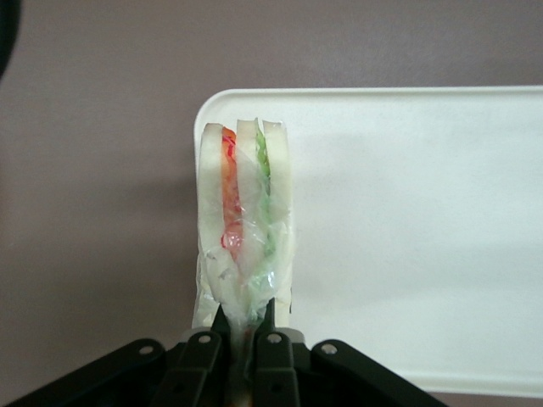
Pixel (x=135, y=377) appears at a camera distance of 10.0 centimeters.
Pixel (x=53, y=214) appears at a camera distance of 30.8 centimeters.
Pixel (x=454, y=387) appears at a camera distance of 30.2 centimeters.
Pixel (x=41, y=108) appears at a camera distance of 28.6 centimeters.
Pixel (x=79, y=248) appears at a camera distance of 31.3 centimeters.
